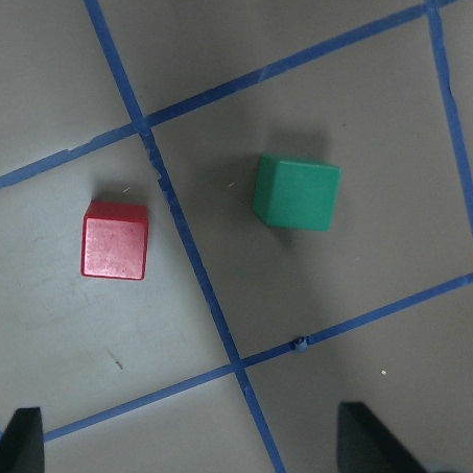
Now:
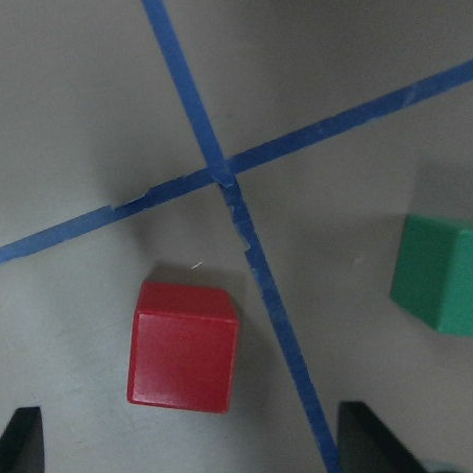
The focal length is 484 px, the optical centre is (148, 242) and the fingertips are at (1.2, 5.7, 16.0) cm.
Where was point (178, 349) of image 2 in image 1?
[112, 240]
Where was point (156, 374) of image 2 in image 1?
[98, 256]
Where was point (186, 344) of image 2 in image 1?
[117, 236]
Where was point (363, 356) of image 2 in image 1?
[235, 247]
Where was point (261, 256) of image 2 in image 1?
[169, 183]
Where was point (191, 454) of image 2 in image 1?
[125, 318]
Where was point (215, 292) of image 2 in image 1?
[138, 207]
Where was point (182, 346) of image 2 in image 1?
[115, 238]
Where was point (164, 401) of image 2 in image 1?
[104, 273]
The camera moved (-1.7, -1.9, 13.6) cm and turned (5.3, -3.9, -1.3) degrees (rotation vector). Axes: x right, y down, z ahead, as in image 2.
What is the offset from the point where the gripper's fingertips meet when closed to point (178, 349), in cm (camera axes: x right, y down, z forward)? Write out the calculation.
In image 1: (112, 240)
Lens distortion: small
With the camera's turn undone = (112, 240) rotated by (-5.3, 3.9, 1.3) degrees = (145, 284)
Disparity in y = 284 - 349 = -65 px
Pixels from centre = 284 - 242 = 42 px
Depth = (focal length * move down - pixels from centre * move ahead) / disparity = (484 * (-1.9) - 42 * 13.6) / (-65) = (-919.6 - 571.2) / (-65) = -1490.8 / (-65) = 22.9 cm
Right of the camera = (x - centre x) * depth / focal length = (178 - 148) * 22.9 / 484 = 1.4 cm
Down from the camera = (y - centre y) * depth / focal length = (349 - 242) * 22.9 / 484 = 5.1 cm
From the fingertips = (right, down, depth) - fingertips = (1.4, 5.1, 22.9) - (1.2, 5.7, 16.0) = (0.2, -0.6, 6.9) cm
If I closed now, would that point be between the fingertips? no
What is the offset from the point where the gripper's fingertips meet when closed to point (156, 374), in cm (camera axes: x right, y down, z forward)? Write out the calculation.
In image 1: (98, 256)
Lens distortion: small
With the camera's turn undone = (98, 256) rotated by (-5.3, 3.9, 1.3) degrees = (130, 300)
Disparity in y = 300 - 374 = -74 px
Pixels from centre = 300 - 242 = 58 px
Depth = (focal length * move down - pixels from centre * move ahead) / disparity = (484 * (-1.9) - 58 * 13.6) / (-74) = (-919.6 - 788.8) / (-74) = -1708.4 / (-74) = 23.1 cm
Right of the camera = (x - centre x) * depth / focal length = (156 - 148) * 23.1 / 484 = 0.4 cm
Down from the camera = (y - centre y) * depth / focal length = (374 - 242) * 23.1 / 484 = 6.3 cm
From the fingertips = (right, down, depth) - fingertips = (0.4, 6.3, 23.1) - (1.2, 5.7, 16.0) = (-0.8, 0.6, 7.1) cm
If I closed now, would that point be between the fingertips? no
